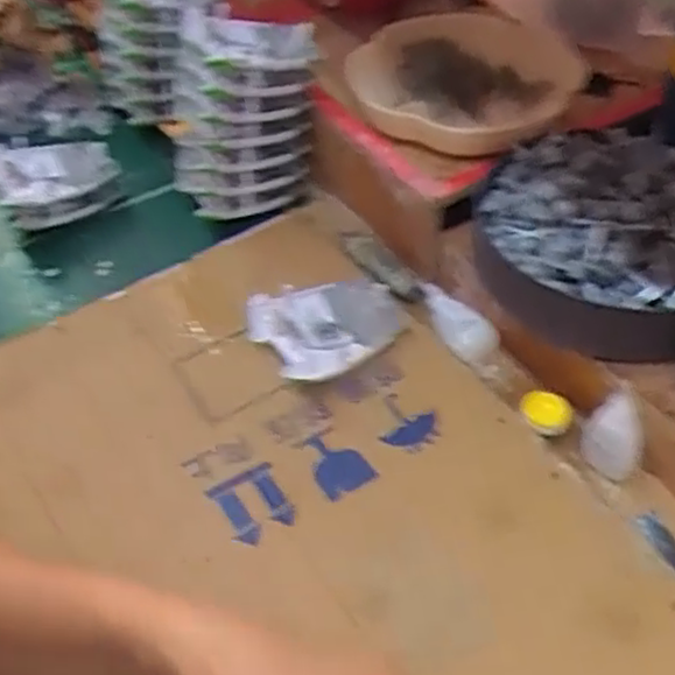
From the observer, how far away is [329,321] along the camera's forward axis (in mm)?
667

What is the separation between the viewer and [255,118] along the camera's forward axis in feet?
2.327

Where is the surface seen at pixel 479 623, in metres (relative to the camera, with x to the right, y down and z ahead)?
(0.084, 0.168, 0.496)

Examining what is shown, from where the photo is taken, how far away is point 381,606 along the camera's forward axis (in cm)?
50.4

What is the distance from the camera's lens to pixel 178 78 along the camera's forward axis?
0.775 meters

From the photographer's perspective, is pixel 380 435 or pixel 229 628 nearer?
pixel 229 628

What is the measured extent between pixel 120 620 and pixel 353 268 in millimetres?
405

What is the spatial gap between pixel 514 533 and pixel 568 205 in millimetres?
240

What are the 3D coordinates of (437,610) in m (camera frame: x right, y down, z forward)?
(0.060, 0.162, 0.501)

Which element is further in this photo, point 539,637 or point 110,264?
point 110,264

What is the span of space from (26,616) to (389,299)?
0.370m

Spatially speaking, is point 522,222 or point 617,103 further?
point 617,103

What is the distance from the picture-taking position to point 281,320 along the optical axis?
66.7 centimetres

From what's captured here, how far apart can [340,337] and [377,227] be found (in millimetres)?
155

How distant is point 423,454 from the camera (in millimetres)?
593

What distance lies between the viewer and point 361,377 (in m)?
0.639

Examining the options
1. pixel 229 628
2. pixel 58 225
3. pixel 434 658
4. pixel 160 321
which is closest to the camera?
pixel 229 628

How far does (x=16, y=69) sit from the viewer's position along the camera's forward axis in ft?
2.828

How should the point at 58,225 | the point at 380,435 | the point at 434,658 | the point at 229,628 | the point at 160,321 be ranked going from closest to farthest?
the point at 229,628 → the point at 434,658 → the point at 380,435 → the point at 160,321 → the point at 58,225

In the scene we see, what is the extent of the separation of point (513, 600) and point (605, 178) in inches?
12.48

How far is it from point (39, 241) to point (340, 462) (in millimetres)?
368

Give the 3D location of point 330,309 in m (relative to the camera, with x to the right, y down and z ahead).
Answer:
(-0.006, -0.023, 0.674)

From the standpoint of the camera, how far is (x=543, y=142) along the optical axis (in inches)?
25.50
